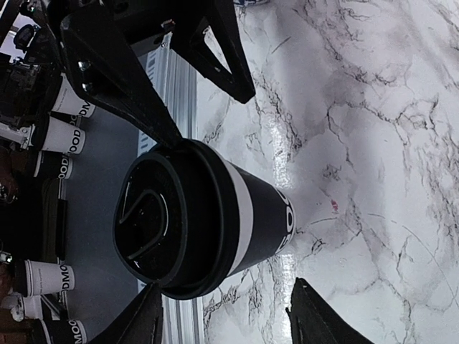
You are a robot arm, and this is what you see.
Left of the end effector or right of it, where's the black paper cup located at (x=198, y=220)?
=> To grasp the black paper cup located at (x=198, y=220), the jaws have to slide left.
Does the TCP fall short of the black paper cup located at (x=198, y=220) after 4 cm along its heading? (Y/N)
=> N
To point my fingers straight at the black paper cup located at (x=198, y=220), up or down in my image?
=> To point right at the black paper cup located at (x=198, y=220), the image-frame shift for the gripper is up.
